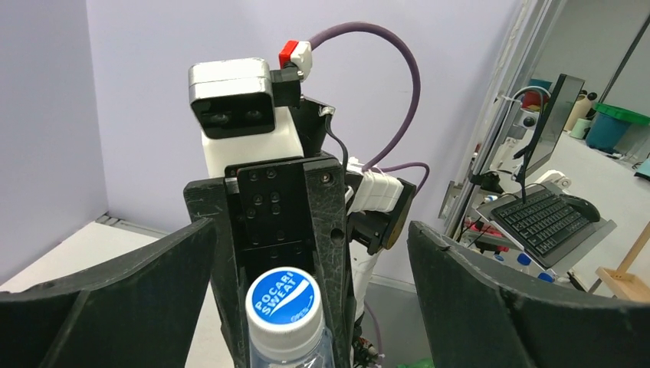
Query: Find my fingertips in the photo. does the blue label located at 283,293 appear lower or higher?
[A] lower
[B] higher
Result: A
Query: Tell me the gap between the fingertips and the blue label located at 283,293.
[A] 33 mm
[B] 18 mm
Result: A
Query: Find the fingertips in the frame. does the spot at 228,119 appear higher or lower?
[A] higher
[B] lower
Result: A
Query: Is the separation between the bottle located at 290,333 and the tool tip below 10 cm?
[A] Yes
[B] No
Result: A
